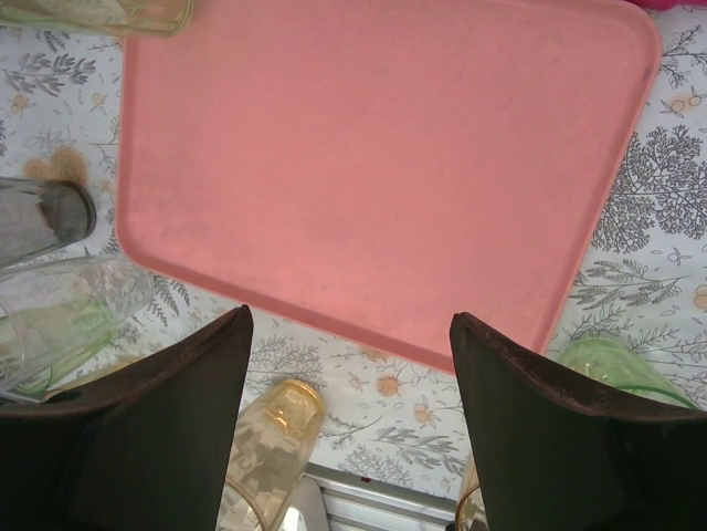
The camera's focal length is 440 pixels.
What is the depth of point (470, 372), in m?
0.124
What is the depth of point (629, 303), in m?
0.304
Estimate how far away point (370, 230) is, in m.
0.340
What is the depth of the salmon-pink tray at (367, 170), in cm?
35.1
